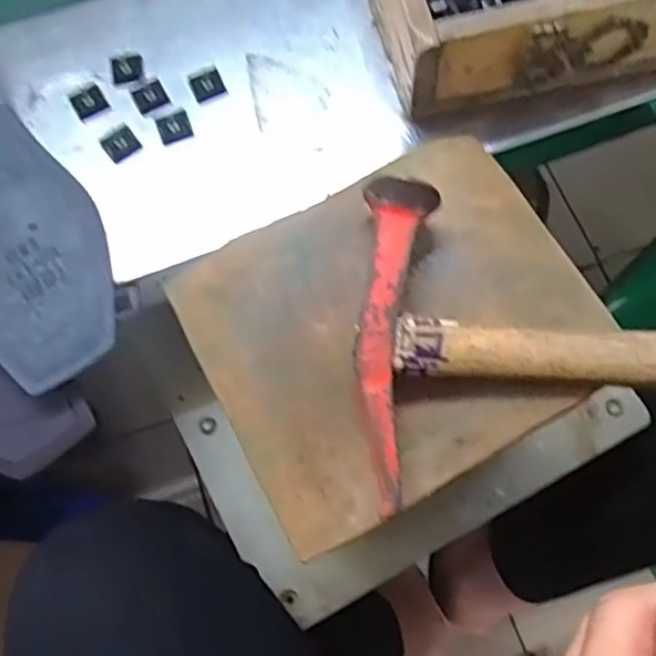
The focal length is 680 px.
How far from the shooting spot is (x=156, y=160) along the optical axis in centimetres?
39.6

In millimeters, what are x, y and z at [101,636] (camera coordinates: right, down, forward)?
(-116, 158, 346)

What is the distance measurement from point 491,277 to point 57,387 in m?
0.229

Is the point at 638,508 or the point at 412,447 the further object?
the point at 638,508

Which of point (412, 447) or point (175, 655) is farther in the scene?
point (175, 655)

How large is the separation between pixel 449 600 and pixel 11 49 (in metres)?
0.628

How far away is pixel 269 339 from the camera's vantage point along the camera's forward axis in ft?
1.053

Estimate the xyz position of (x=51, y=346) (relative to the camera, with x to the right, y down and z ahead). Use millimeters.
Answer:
(-144, 10, 353)

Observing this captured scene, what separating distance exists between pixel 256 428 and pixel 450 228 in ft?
0.442

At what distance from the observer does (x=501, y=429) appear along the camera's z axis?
0.992 feet

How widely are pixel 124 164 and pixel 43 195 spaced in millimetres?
48

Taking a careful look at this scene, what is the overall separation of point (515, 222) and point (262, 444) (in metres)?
0.164

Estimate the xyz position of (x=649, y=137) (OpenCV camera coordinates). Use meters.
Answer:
(0.604, -0.356, 1.269)

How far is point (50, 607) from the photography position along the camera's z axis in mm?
346

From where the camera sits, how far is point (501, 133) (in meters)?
0.426

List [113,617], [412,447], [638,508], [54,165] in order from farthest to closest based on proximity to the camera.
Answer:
[638,508] > [54,165] > [113,617] > [412,447]

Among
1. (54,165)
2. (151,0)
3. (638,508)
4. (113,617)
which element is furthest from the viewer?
(638,508)

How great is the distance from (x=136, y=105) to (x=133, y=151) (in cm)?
3.2

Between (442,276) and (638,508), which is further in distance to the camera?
(638,508)

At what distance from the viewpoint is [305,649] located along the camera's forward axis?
396 millimetres

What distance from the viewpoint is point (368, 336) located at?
29.2 centimetres

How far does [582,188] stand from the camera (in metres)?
1.295

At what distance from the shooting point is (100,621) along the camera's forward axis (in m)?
0.348
